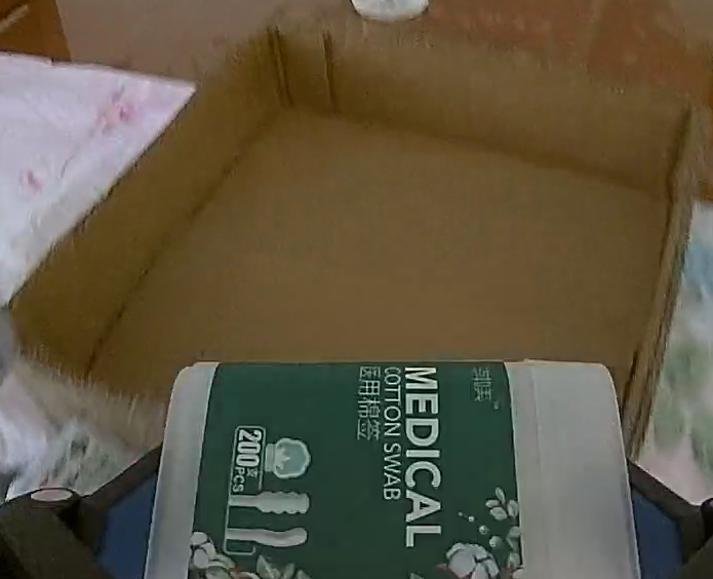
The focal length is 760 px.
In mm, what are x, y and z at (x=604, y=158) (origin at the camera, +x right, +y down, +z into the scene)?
(136, -72, 402)

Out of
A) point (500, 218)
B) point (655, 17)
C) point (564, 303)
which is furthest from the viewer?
point (655, 17)

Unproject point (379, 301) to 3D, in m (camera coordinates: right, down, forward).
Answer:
(0.011, 0.006, 0.370)

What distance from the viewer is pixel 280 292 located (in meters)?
0.378

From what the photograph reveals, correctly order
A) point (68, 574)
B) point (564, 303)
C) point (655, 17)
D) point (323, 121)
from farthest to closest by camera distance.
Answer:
1. point (655, 17)
2. point (323, 121)
3. point (564, 303)
4. point (68, 574)

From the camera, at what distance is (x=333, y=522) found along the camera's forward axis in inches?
4.33

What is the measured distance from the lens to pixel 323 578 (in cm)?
10.4

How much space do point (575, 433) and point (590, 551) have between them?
2.0 cm

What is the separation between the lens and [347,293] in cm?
37.4

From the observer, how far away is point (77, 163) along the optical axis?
1.549 ft

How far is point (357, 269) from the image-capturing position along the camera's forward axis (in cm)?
38.4

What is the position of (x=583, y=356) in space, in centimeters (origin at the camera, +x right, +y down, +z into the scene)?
(10.4, 3.1, 33.9)

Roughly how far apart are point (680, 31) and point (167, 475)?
538 millimetres

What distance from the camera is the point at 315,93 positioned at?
1.482 ft

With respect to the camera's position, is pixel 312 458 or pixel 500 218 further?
pixel 500 218

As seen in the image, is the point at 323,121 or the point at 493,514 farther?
the point at 323,121

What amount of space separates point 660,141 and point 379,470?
326 millimetres

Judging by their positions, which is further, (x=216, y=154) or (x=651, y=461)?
(x=216, y=154)

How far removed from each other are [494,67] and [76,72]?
0.320 metres

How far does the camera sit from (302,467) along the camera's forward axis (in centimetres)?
11.6

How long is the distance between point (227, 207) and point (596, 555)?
0.341m

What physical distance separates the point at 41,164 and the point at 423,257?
26.8cm

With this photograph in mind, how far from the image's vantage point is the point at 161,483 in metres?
0.115
